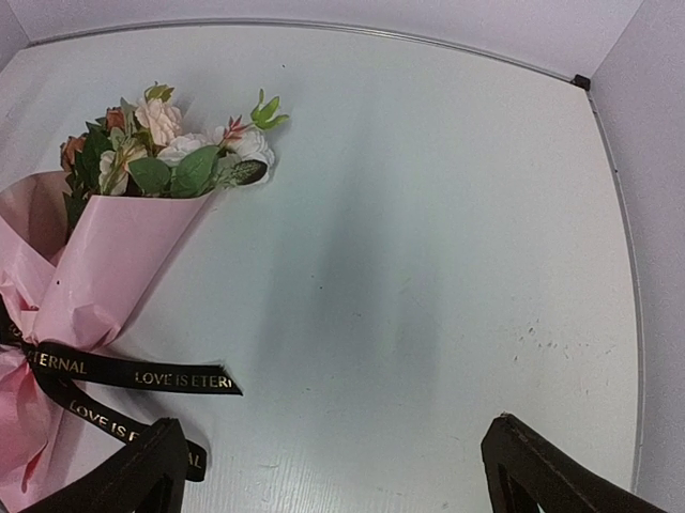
> farther from camera: the spot at pixel <356, 121> or the spot at pixel <40, 222>?
spot at pixel <356, 121>
> How much greater is the camera distance to the spot at pixel <568, 66> than to the spot at pixel <213, 139>? Use centimeters. Round it. Just the number.
15
> I want to know how far the spot at pixel <226, 327> is from the camera. Use centimeters. Round it. Just the number.
31
> What distance separates the spot at pixel <263, 251> from the camera? Use centimeters. Round it. Just the number.
34
> Is the spot at pixel <532, 292> less than 10 centimetres from the camera?
no
